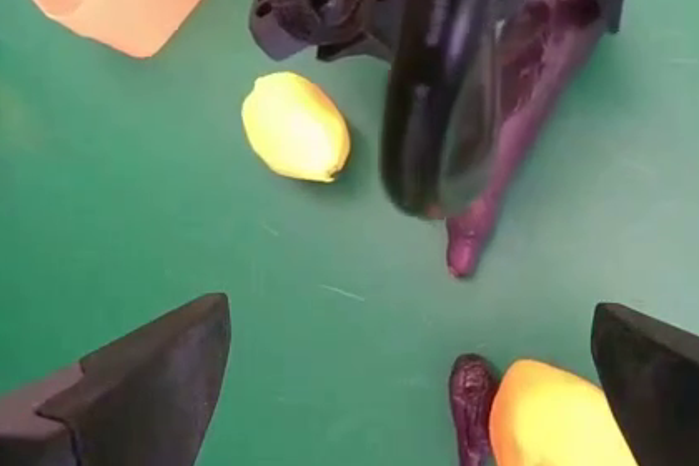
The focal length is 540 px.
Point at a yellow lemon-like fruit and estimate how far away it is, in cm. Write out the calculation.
Position in the image: (292, 117)
Edge pixels: (254, 87), (338, 171)
Apparent size = sqrt((338 - 254)^2 + (171 - 87)^2) = 119 px
Actual size: about 6.3 cm
Depth = focal length * actual size / apparent size = 540 * 6.3 / 119 = 28.6 cm
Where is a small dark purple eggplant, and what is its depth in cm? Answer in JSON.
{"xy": [473, 381], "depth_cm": 24.8}
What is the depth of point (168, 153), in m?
0.346
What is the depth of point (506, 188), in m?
0.274
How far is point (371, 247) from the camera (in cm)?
29.1
